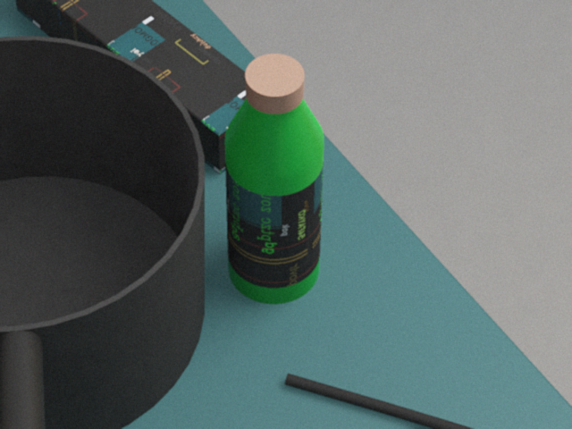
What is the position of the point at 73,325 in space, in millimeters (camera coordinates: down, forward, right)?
(54, 895, -103)

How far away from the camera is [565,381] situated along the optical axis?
2114 mm

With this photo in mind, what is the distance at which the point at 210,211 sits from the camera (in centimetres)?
108.4

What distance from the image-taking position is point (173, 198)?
3.429ft

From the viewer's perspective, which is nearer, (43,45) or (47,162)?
(43,45)

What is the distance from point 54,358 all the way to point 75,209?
0.183 meters

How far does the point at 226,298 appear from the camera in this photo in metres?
1.043

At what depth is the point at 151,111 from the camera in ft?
3.320

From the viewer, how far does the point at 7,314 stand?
1030mm

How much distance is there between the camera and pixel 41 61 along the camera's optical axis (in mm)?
1022

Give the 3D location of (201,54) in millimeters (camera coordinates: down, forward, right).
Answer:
(-97, 1115, -51)

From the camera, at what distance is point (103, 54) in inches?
39.57

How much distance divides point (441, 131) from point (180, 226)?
1.332m

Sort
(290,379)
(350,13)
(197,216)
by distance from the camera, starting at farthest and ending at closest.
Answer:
(350,13) > (290,379) > (197,216)

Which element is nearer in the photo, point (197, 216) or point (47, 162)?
point (197, 216)

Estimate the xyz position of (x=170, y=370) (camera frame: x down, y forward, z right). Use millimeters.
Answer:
(83, 989, -62)

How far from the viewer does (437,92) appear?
2.400 m

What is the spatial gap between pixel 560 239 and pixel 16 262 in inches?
50.71

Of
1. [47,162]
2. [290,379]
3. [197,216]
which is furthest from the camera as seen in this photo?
[47,162]

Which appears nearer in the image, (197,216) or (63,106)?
(197,216)

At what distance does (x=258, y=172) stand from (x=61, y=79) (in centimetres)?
14.5

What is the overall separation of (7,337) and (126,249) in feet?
0.604

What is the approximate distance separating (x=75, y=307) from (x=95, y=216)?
66 millimetres
